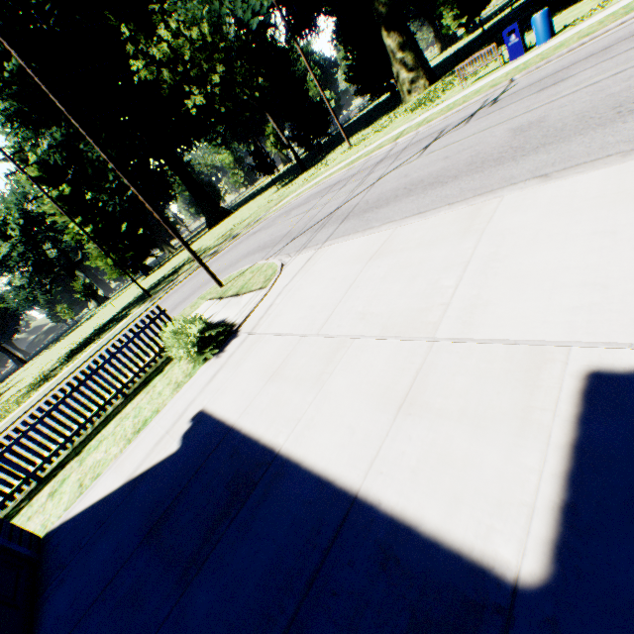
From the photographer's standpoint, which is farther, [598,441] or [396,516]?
[396,516]

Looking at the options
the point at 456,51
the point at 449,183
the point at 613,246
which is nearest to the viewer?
the point at 613,246

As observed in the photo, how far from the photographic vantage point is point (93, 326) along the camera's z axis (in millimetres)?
36656

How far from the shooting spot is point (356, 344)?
4.51m

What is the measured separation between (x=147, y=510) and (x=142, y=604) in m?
1.29

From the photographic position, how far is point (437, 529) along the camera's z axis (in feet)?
7.38

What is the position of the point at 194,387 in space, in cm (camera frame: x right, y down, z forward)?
(-255, 147, 660)

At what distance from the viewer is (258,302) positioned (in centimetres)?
823

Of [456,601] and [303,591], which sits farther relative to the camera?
[303,591]

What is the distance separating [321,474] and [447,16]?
229 ft

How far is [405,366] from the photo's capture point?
364cm

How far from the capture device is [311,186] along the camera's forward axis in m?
19.7

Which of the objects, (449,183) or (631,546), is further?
(449,183)

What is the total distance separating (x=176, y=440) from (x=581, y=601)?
5.29m

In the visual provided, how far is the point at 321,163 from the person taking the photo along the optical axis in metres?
28.0

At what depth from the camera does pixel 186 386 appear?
271 inches

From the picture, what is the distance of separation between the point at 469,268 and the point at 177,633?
194 inches

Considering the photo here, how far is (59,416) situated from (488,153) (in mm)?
15902

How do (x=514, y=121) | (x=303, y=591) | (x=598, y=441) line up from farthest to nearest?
1. (x=514, y=121)
2. (x=303, y=591)
3. (x=598, y=441)

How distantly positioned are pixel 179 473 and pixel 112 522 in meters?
1.22

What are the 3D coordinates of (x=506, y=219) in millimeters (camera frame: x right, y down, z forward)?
(2761, -1420, 4613)

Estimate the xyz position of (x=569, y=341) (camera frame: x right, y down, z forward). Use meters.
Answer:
(2.18, 0.21, 2.74)

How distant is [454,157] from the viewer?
27.5ft
